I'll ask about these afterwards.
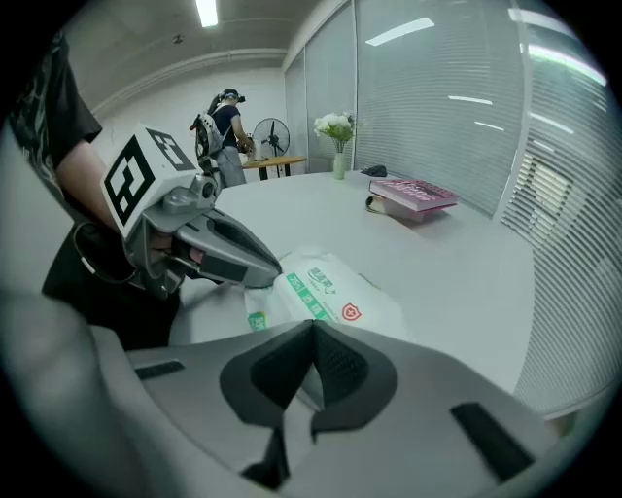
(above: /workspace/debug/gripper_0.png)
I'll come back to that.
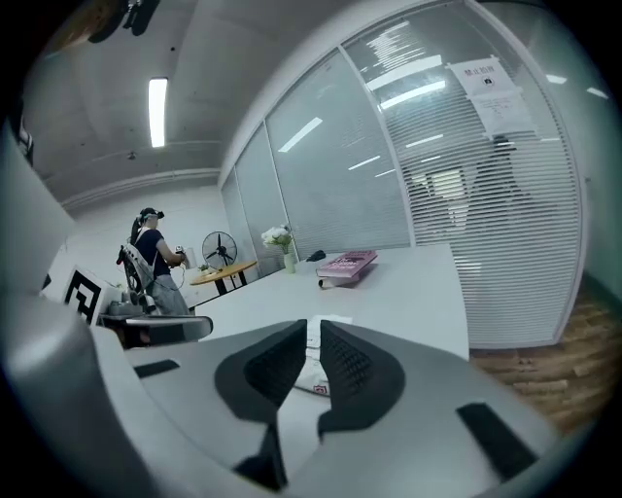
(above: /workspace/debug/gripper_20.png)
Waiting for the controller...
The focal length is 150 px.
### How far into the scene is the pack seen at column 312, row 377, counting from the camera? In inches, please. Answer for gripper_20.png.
roughly 6.4 inches

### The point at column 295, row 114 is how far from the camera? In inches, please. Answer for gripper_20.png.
roughly 42.1 inches

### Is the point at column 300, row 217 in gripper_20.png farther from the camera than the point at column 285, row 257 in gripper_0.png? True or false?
true

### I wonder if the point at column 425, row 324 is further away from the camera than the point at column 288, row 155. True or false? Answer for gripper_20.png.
false

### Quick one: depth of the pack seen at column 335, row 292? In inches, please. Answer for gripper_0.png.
roughly 5.2 inches

